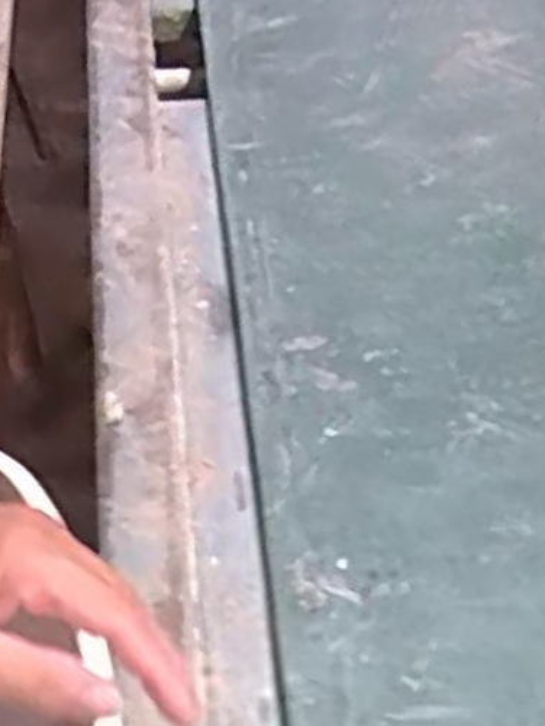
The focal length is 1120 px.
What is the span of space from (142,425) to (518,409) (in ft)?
0.66

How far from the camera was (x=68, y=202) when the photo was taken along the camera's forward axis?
1.74 m

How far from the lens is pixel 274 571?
534 millimetres

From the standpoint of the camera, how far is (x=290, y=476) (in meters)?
0.57

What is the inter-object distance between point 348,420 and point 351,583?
0.09 meters

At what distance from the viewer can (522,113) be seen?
75.0 cm

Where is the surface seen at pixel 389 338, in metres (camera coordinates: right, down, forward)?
(0.066, -0.014, 0.632)

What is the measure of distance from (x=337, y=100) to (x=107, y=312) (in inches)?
9.10

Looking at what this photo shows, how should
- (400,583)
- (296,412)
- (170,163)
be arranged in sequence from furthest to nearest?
(170,163)
(296,412)
(400,583)

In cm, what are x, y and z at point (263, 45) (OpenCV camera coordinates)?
(-0.7, -22.3, 79.6)

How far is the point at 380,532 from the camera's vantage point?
0.55 m

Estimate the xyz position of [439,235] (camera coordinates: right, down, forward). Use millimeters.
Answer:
(102, -77, 681)

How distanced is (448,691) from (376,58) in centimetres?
45.9

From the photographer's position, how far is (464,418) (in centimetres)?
59.7

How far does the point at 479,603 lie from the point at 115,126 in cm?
39.8

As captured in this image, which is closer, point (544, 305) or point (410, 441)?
point (410, 441)

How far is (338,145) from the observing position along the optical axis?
728 millimetres

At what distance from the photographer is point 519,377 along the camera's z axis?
2.000 ft

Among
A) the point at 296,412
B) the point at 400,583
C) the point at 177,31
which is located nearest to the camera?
the point at 400,583

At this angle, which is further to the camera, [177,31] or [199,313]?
[177,31]

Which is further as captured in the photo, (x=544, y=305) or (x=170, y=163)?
(x=170, y=163)

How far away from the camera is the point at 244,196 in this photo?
70.9 cm

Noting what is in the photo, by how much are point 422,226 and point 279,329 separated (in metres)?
0.12
